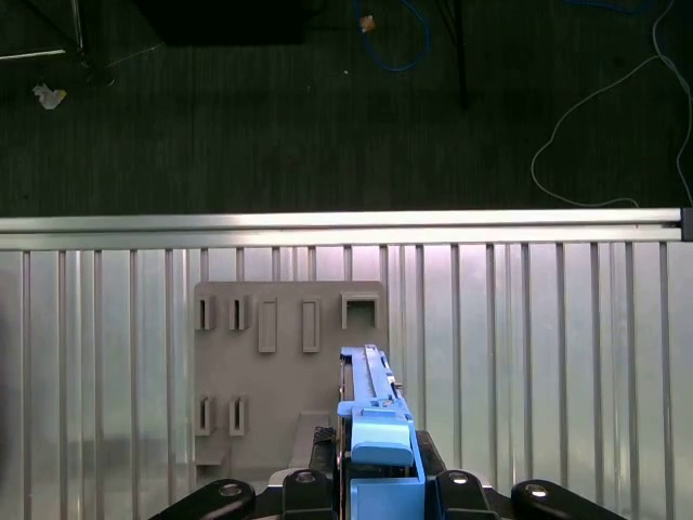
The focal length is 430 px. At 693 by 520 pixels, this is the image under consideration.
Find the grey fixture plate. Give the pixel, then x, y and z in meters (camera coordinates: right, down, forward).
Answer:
(283, 347), at (-0.069, 0.088, 0.462)

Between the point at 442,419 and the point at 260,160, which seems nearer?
the point at 442,419

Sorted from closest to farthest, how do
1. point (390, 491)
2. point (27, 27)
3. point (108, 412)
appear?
point (390, 491)
point (108, 412)
point (27, 27)

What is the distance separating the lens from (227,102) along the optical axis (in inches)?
51.26

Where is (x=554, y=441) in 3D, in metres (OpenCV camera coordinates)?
(0.235, 0.199, 0.479)

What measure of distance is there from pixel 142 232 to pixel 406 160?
97.1cm

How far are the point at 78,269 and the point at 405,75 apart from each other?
1.13 meters

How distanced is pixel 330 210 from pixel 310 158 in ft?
0.56

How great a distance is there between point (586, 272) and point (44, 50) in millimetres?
1557

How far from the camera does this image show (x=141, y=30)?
129.6 centimetres

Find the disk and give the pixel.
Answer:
[369,394]

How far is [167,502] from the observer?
470 mm

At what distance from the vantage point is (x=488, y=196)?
51.69 inches

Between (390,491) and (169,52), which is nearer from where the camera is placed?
(390,491)

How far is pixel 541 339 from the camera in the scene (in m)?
0.48

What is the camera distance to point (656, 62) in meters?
1.34

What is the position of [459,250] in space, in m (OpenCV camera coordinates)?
(0.126, -0.016, 0.480)

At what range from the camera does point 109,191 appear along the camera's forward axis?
50.83 inches

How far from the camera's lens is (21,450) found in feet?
1.53
